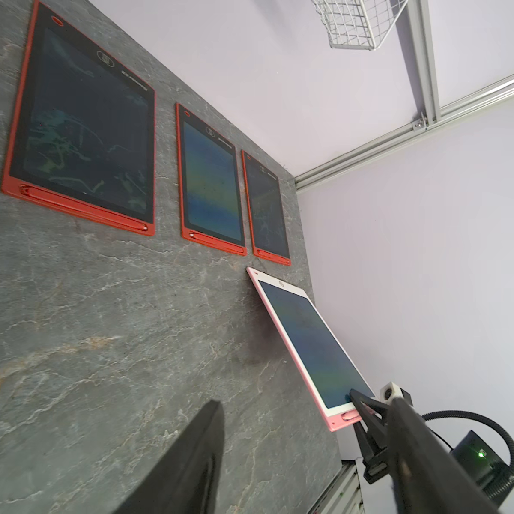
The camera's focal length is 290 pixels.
Camera view: the red-framed tablet at column 79, row 163 left or right of the gripper?
[A] right
[B] left
-> B
Determine the axial distance between the fingertips and the red-framed tablet at column 79, row 163.
[A] 0.141 m
[B] 0.453 m
[C] 0.253 m
[D] 0.079 m
-> C
